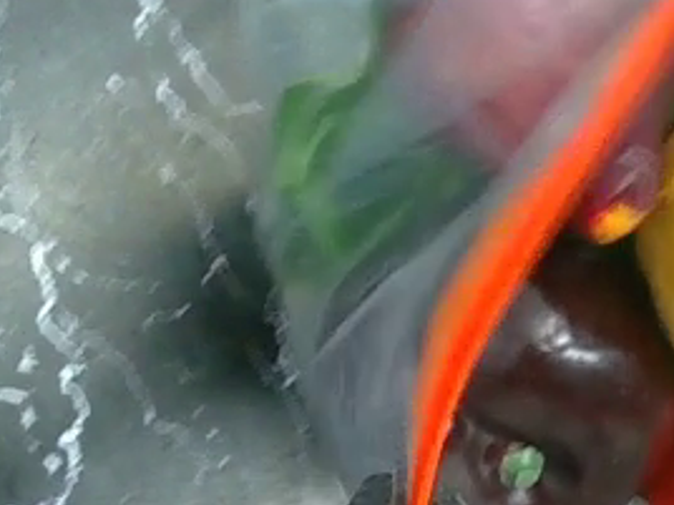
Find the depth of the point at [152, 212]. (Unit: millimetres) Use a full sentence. From the viewpoint of this photo, the point at [152, 212] is 325 millimeters away.
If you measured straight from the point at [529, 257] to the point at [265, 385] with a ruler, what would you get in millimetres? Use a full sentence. In the real scene, the point at [529, 257] and the point at [265, 385] are separated by 196 millimeters, point to point.
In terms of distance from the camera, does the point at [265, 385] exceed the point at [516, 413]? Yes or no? Yes.
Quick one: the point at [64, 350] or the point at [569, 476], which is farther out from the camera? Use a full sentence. In this photo, of the point at [569, 476] and the point at [64, 350], the more distant one is the point at [64, 350].
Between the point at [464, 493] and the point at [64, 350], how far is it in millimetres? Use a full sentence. The Euclidean distance from the point at [64, 350] to the point at [464, 493] measures 172 millimeters.
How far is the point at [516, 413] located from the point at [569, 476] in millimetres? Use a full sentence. distance from the point at [516, 413] to the point at [569, 476] is roughly 15 millimeters
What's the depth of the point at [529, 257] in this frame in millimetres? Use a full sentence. The z-distance from the camera to the point at [529, 257] is 143 millimeters.
